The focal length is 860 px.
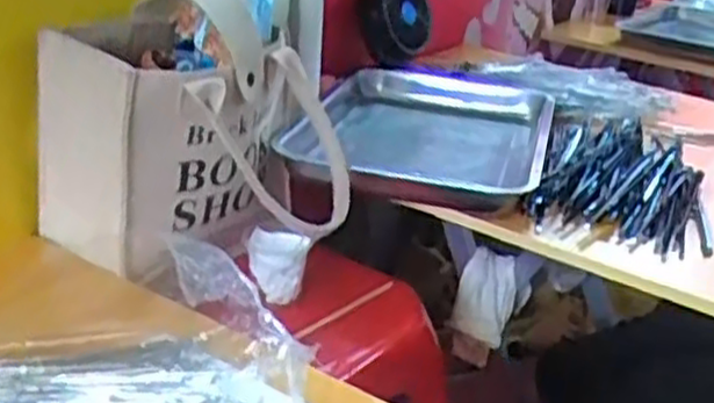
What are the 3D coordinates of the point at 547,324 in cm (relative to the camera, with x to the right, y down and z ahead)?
(30.0, 19.4, 132.7)

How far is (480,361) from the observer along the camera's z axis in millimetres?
992

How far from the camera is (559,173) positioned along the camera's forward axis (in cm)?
86.1

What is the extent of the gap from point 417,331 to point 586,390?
0.235 m

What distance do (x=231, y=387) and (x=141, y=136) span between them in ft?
0.778

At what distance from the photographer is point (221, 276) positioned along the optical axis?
66.0 cm

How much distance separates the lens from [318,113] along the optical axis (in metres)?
0.810

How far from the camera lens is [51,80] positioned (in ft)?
2.501

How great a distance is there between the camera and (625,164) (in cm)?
87.7

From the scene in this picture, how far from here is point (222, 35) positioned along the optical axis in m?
0.740

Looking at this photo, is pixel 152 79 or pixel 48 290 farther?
pixel 48 290

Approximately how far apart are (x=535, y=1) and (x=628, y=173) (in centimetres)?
65.2

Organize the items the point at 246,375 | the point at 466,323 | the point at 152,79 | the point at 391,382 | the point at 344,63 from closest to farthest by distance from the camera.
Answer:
the point at 246,375 < the point at 152,79 < the point at 391,382 < the point at 466,323 < the point at 344,63

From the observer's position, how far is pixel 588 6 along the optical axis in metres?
1.524

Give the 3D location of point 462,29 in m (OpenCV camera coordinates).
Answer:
(0.163, -0.265, 1.319)

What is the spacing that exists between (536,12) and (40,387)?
1.078m

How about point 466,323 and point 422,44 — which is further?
point 422,44

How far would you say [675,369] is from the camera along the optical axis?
880 millimetres

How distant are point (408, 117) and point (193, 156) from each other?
33.9cm

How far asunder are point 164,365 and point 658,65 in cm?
99.4

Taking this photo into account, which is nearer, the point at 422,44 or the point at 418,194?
the point at 418,194

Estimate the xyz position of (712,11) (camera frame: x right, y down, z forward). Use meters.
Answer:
(0.614, -0.330, 1.450)

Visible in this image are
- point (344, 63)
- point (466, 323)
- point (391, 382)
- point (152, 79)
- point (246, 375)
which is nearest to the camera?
point (246, 375)
